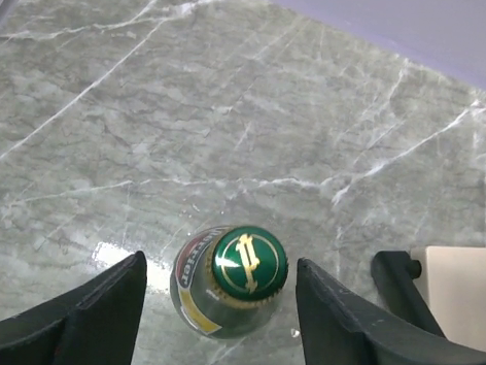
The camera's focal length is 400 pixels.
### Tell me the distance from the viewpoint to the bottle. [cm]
13.0

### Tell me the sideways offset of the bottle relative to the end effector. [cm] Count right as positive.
0.4

